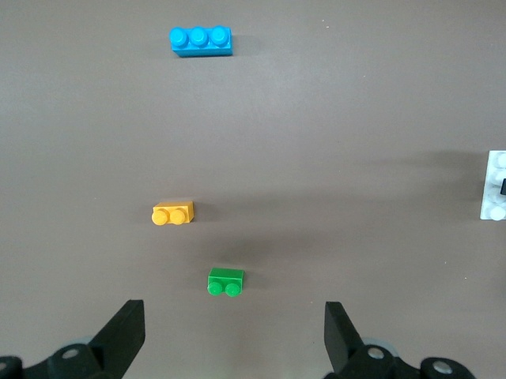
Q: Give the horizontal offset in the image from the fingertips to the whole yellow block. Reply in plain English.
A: The horizontal offset in the image from the tool tip to the whole yellow block is 124 mm left.
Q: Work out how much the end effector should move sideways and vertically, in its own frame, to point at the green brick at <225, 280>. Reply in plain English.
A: The in-plane displacement from the gripper axis to the green brick at <225, 280> amounts to 45 mm left and 134 mm down.
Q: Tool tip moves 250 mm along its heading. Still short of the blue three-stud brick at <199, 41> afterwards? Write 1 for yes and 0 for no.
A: 1
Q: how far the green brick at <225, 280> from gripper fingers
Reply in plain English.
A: Right now, the green brick at <225, 280> is 413 mm from the gripper tips.
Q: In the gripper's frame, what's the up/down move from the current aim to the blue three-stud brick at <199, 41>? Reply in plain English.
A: The up/down move of the end effector in its own frame that lines it up with the blue three-stud brick at <199, 41> is 270 mm up.
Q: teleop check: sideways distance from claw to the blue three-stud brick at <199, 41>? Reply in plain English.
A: In the left-right direction, the blue three-stud brick at <199, 41> is displaced from the claw by 77 mm left.
